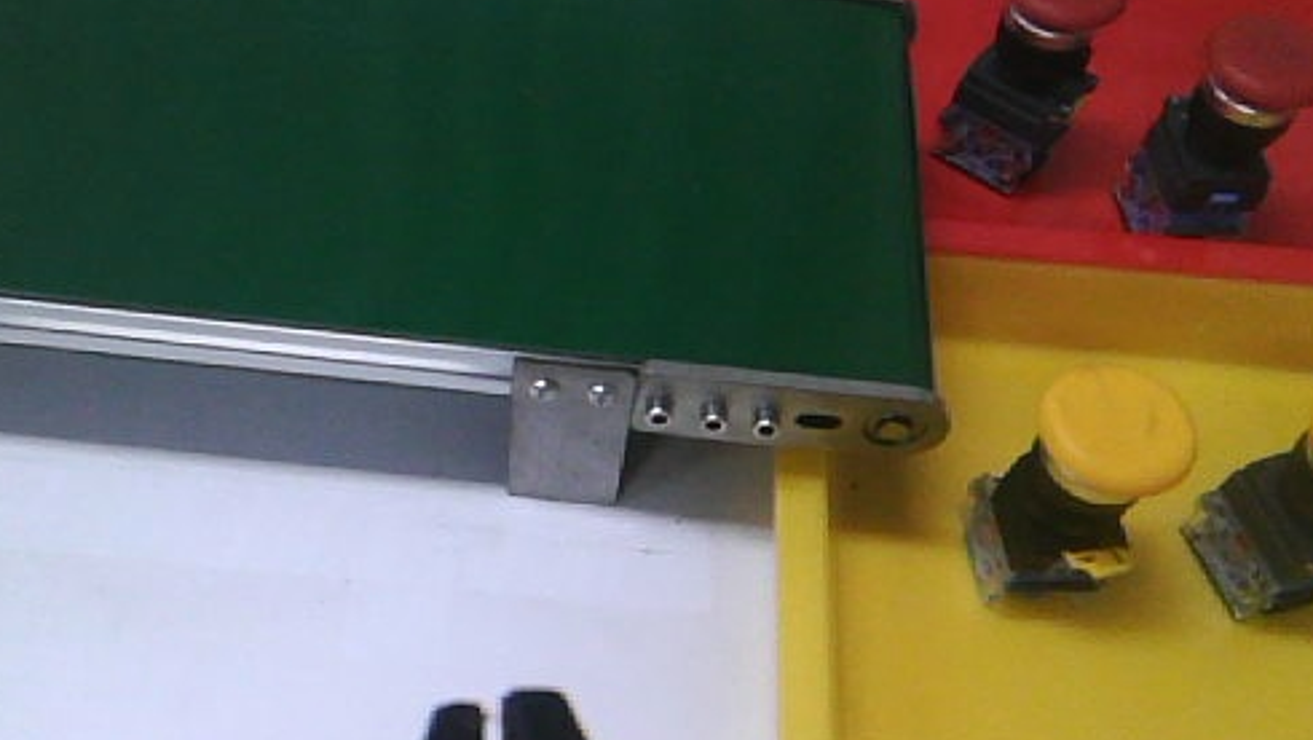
Estimate the camera's range to the yellow button near 1118,433.
Options: 6.4 inches | 12.8 inches | 25.3 inches
=> 12.8 inches
Estimate the camera's range to the red button near 1274,63.
Options: 15.5 inches | 10.3 inches | 23.2 inches | 6.9 inches
=> 15.5 inches
From this photo, how wide is the yellow button near 1118,433?
Options: 0.3 inches | 0.2 inches | 0.7 inches | 1.4 inches
=> 1.4 inches
How much distance lies between the red button near 1274,63 and the yellow button near 1118,433, point to point?
Options: 11.6 inches | 44.1 inches | 5.9 inches | 22.6 inches
=> 5.9 inches
